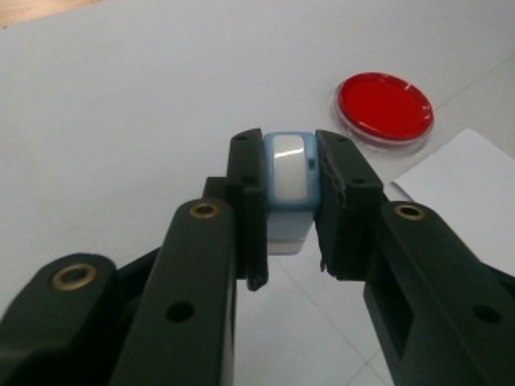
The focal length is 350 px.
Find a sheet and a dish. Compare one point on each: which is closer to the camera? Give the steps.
Sheet: at (502, 200), depth ≈ 24.9 cm
Dish: at (385, 106), depth ≈ 27.5 cm
Compare the depths: 24.9 < 27.5
Answer: sheet
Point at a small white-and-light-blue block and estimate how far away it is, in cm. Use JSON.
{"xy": [288, 188], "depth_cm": 10.3}
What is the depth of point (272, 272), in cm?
20.1
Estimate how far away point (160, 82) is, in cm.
28.2
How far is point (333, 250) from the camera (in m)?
0.091
